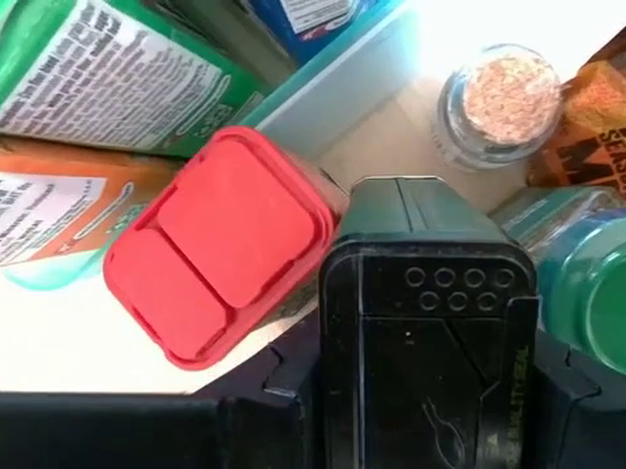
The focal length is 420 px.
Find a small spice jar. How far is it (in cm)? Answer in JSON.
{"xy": [498, 108], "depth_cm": 13.8}
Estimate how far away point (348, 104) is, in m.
0.169
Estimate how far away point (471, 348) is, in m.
0.063
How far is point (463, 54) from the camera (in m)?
0.189
